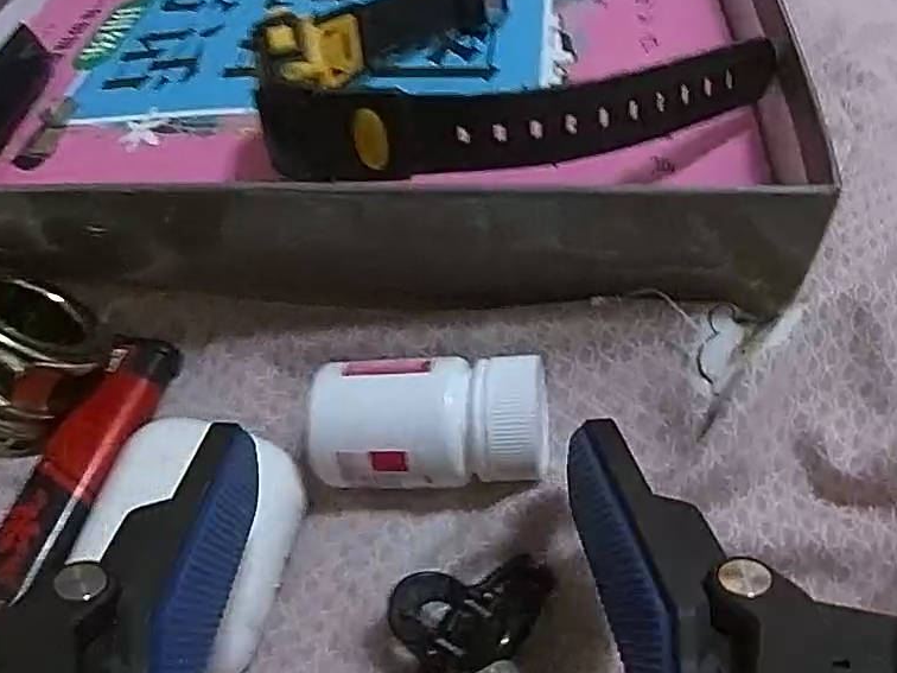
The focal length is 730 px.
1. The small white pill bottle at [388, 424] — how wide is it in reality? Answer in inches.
about 1.0 inches
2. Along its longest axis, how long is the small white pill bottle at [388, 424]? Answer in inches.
about 1.9 inches
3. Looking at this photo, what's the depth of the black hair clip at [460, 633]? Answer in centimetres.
about 11.3 centimetres
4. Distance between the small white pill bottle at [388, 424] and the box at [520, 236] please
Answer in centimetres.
about 4.6 centimetres
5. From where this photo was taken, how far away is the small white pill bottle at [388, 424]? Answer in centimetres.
about 13.9 centimetres
